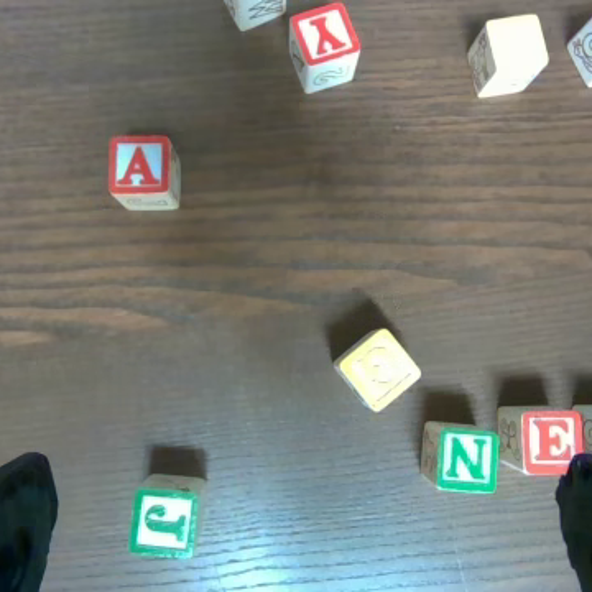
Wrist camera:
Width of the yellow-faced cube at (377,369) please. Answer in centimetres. 3.1 cm
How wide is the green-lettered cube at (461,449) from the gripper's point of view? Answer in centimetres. 3.7 cm
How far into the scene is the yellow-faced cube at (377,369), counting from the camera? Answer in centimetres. 26.0 cm
